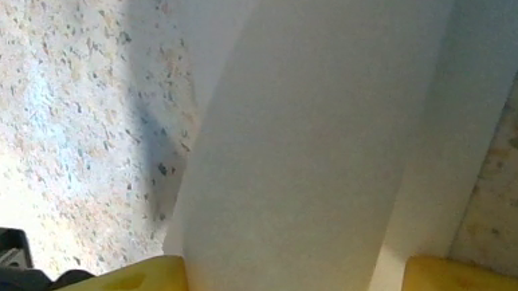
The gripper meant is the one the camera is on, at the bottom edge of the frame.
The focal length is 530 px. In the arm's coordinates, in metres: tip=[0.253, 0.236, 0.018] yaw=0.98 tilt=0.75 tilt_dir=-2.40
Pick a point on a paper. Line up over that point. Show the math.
Paper: at (291, 183)
Going straight down, the gripper lands at: (297, 282)
Gap right in the picture ≈ -0.001 m
Gap up in the picture ≈ 0.020 m
Picture right, in the arm's axes = (cos(yaw), sin(yaw)) = (cos(0.98), sin(0.98)) = (0.557, 0.830)
Picture up, in the arm's axes = (-sin(yaw), cos(yaw)) = (-0.830, 0.557)
Move = gap right · picture right + gap up · picture up = -0.001 · (0.557, 0.830) + 0.020 · (-0.830, 0.557) = (-0.017, 0.010) m
Goal = tip + move = (0.253, 0.236) + (-0.017, 0.010) = (0.236, 0.246) m
Distance to move = √((-0.017)² + 0.010²) = 0.01972 m
Already lined up (within 0.02 m)? 0.01972 < 0.02, so yes
